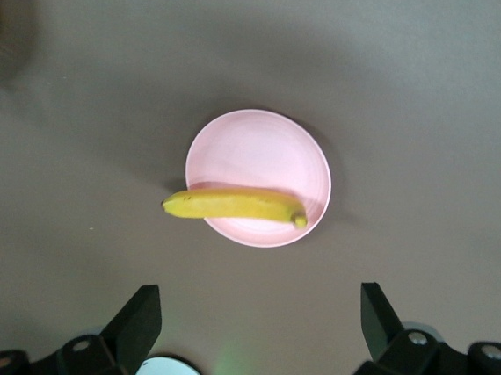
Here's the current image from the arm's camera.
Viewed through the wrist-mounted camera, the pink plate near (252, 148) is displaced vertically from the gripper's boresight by 48 mm up.
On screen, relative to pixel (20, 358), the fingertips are higher.
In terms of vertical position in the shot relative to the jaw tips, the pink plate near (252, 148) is further up.
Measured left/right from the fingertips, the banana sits 33 mm left.
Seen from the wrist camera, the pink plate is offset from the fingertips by 27 mm left.
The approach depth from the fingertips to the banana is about 274 mm.
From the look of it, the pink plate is 447 mm from the camera.
